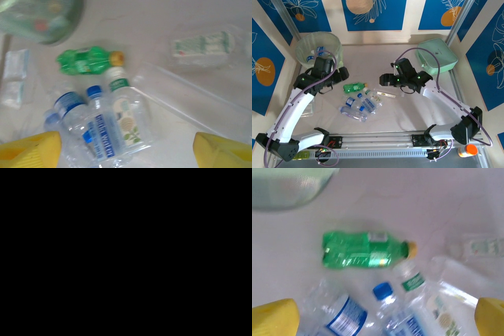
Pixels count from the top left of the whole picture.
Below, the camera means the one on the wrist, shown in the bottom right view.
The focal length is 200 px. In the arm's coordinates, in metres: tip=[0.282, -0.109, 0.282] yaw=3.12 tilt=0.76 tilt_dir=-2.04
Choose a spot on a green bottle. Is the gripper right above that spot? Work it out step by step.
Green bottle: pixel (365, 249)
Spot straight below the gripper: (327, 289)
Gap right in the picture: about 0.049 m
Gap up in the picture: about 0.060 m
Picture right, in the arm's axes = (cos(yaw), sin(yaw)) = (cos(3.12), sin(3.12)) = (-1.000, 0.022)
Picture up, in the arm's axes = (-sin(yaw), cos(yaw)) = (-0.022, -1.000)
Move = gap right * picture right + gap up * picture up = 0.049 * (-1.000, 0.022) + 0.060 * (-0.022, -1.000) = (-0.050, -0.059) m
New position = tip + move = (0.282, -0.109) + (-0.050, -0.059) = (0.232, -0.168) m
Distance to move = sqrt((-0.050)^2 + (-0.059)^2) = 0.077 m
Lined up (within 0.02 m)? 0.077 >= 0.02, so no
